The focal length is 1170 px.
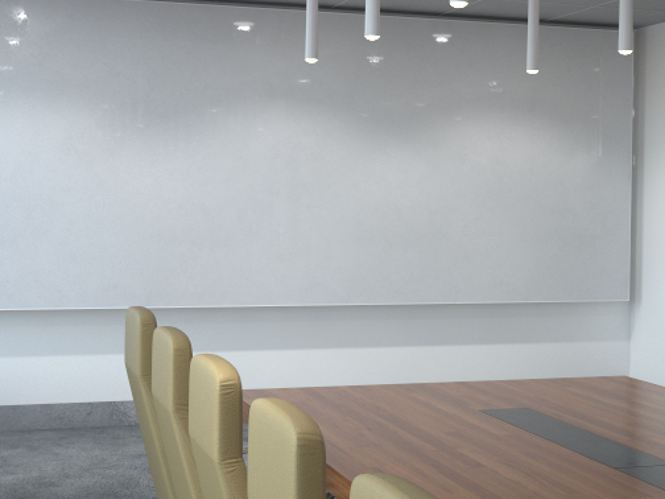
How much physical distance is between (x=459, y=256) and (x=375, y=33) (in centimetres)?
507

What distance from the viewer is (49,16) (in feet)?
29.8

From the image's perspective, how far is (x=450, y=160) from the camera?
33.3ft

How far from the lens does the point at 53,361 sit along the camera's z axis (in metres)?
9.44

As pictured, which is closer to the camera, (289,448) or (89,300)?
(289,448)

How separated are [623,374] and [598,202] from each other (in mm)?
1669

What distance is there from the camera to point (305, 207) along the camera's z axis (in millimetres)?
9788

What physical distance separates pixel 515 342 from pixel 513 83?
7.66ft

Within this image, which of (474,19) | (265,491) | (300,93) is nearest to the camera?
(265,491)

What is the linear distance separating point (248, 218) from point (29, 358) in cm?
208

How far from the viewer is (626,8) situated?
5736 millimetres

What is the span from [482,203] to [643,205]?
1633mm

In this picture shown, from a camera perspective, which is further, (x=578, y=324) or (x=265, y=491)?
(x=578, y=324)

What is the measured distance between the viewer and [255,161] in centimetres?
964

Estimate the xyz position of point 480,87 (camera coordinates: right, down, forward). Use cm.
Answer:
(130, -142, 1021)

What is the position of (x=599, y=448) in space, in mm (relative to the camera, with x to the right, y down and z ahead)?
(1077, 799, 4748)

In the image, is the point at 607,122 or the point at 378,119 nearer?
the point at 378,119

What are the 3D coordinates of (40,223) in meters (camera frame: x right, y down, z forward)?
(-2.28, -0.20, 9.15)

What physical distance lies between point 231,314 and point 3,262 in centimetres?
192

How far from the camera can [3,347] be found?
9.31 meters

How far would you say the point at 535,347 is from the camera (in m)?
10.7

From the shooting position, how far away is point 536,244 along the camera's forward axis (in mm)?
10437

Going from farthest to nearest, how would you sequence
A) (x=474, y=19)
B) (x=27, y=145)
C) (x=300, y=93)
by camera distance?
(x=474, y=19) → (x=300, y=93) → (x=27, y=145)
